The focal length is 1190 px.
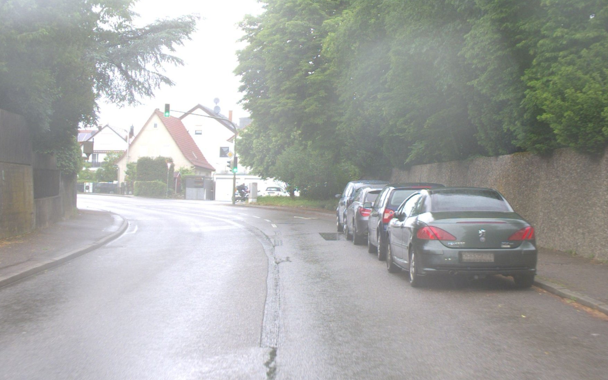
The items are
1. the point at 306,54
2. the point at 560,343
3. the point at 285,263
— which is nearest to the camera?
the point at 560,343

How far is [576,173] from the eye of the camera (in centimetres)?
2487

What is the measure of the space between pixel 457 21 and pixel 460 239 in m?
21.9

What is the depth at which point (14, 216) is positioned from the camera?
26.9m

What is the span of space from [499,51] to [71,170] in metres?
18.4

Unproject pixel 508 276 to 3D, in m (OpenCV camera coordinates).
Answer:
(2.81, 1.18, 16.42)

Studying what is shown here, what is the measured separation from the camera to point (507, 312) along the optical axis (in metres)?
13.8

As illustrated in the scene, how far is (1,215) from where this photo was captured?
25.6 meters

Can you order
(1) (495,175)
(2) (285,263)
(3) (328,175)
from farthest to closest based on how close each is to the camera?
(3) (328,175), (1) (495,175), (2) (285,263)

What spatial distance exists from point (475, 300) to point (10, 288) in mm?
6296

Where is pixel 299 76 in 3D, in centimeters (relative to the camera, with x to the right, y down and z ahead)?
(-21, -589, 6255)

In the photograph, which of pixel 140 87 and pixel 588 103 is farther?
pixel 140 87

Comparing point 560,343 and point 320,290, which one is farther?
point 320,290

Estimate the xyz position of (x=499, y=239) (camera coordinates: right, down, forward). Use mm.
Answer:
(2651, 663, 16171)

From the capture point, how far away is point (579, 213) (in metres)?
24.3

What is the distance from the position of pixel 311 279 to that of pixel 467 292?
3.01 meters

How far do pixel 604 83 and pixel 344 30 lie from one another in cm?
3919

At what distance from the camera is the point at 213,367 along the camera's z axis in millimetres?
9808

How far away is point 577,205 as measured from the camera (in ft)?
80.9

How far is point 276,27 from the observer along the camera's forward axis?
65.8 meters

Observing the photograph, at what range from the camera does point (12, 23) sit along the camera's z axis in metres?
26.2

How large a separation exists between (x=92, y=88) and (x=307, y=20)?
2773 cm

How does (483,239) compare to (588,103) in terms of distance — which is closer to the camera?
(483,239)
